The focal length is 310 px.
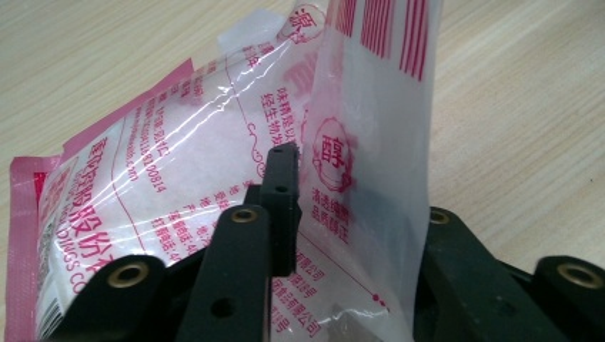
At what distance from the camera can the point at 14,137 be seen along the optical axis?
0.632 feet

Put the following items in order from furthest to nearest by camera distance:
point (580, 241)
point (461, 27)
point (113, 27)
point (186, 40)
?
1. point (113, 27)
2. point (186, 40)
3. point (461, 27)
4. point (580, 241)

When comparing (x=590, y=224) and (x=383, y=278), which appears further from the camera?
(x=590, y=224)

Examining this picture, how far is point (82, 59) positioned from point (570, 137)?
0.289 m

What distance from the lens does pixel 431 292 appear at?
0.060 m

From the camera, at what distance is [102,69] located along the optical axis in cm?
21.0

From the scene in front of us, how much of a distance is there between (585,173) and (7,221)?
25.6 centimetres

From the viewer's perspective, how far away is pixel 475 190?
0.366ft

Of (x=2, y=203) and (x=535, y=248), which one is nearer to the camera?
(x=535, y=248)

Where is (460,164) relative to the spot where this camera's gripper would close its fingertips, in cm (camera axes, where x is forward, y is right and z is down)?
(0.6, 5.0, -0.4)

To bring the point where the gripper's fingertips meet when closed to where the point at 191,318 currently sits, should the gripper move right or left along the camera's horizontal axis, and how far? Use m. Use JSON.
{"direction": "left", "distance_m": 0.027}

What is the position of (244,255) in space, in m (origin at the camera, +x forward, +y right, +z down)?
(0.060, -0.011, 0.017)

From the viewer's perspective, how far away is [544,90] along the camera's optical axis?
12.5cm

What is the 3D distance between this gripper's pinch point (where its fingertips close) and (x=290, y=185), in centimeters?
3.5

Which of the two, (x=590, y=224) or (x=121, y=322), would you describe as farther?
(x=590, y=224)

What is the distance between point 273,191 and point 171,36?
184mm

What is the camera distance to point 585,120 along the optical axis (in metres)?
0.115

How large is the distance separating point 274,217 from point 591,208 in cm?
10.4

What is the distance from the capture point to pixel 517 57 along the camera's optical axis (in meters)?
0.136

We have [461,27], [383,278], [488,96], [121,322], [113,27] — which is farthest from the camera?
[113,27]

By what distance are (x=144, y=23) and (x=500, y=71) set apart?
233mm

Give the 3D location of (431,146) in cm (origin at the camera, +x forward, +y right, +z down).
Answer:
(12.4, 5.2, -1.0)

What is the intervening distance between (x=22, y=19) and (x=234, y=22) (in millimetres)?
231

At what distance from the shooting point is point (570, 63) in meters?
0.129

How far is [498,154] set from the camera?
0.116 m

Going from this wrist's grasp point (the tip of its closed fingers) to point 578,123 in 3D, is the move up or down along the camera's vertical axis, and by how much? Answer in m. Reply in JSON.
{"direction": "up", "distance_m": 0.020}

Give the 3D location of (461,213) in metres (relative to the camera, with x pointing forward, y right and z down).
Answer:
(0.109, 0.056, 0.015)
